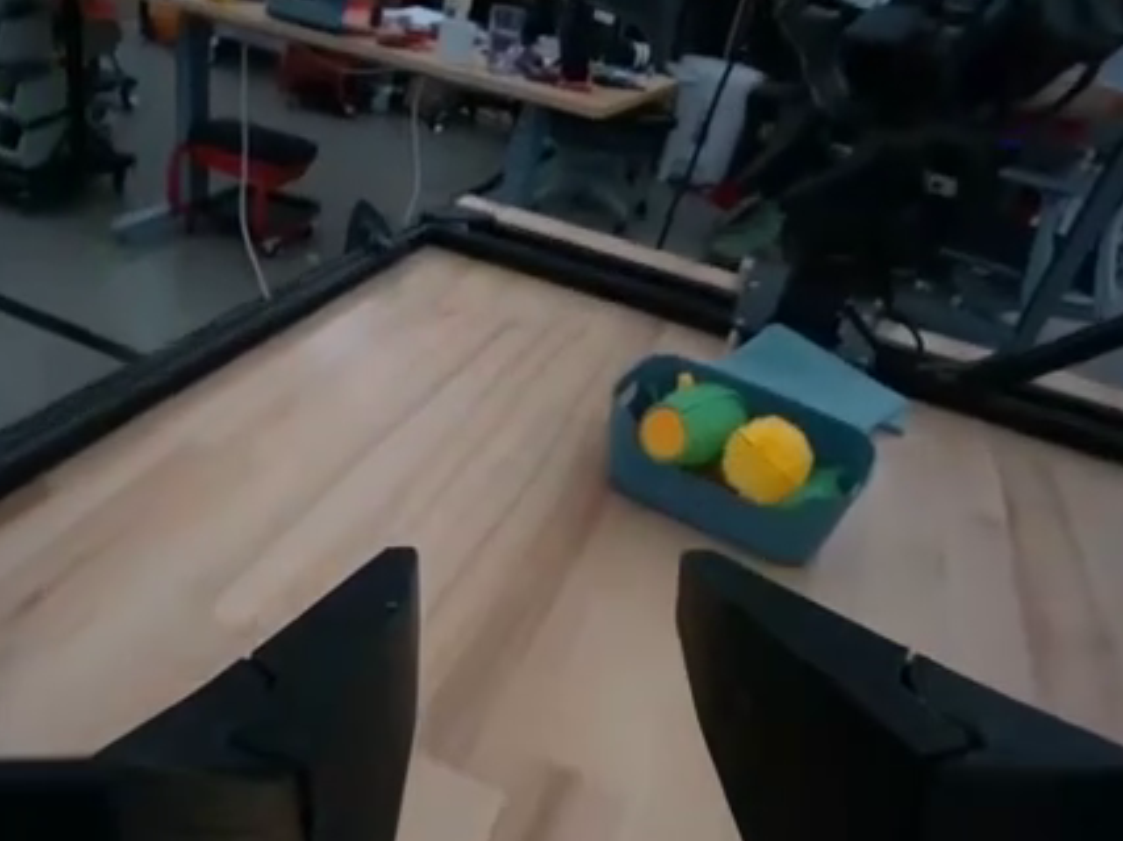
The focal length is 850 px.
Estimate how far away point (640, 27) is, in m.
2.170
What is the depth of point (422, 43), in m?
2.181
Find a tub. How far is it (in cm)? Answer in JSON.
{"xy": [711, 505], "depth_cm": 49.8}
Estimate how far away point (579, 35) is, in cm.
208.7
